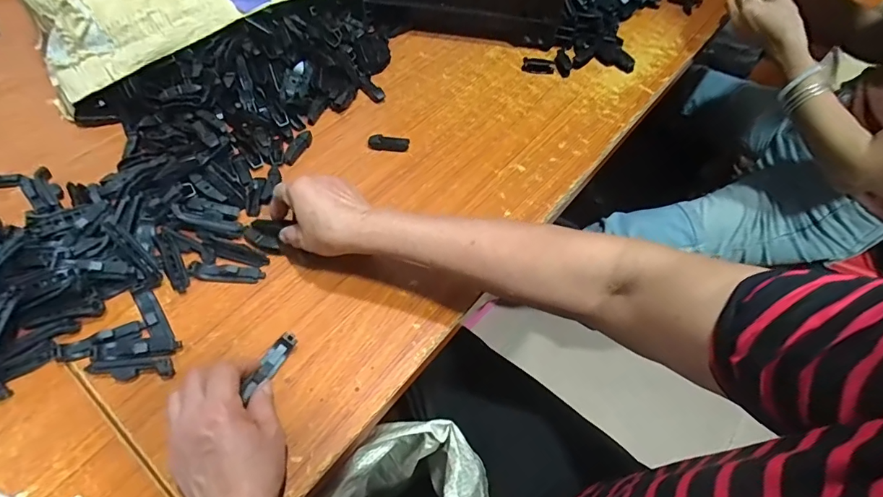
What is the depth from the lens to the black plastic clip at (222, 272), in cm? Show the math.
Edge pixels: (187, 270), (265, 275)
Actual size across the view: about 8.2 cm
Apparent size = sqrt((265 - 187)^2 + (275 - 270)^2) = 78 px
Focal length: about 450 px
Distance from the camera = focal length * actual size / apparent size = 450 * 8.2 / 78 = 47.3 cm
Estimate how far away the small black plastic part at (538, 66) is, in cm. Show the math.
Edge pixels: (521, 65), (555, 68)
Actual size across the view: about 5.1 cm
Apparent size = sqrt((555 - 521)^2 + (68 - 65)^2) = 34 px
Distance from the camera = focal length * actual size / apparent size = 450 * 5.1 / 34 = 67.5 cm
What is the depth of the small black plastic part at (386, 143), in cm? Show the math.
Edge pixels: (367, 141), (409, 145)
Actual size across the view: about 5.5 cm
Apparent size = sqrt((409 - 367)^2 + (145 - 141)^2) = 42 px
Distance from the camera = focal length * actual size / apparent size = 450 * 5.5 / 42 = 58.9 cm
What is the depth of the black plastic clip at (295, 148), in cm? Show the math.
Edge pixels: (311, 132), (283, 162)
Actual size across the view: about 5.3 cm
Apparent size = sqrt((311 - 283)^2 + (162 - 132)^2) = 41 px
Distance from the camera = focal length * actual size / apparent size = 450 * 5.3 / 41 = 58.2 cm
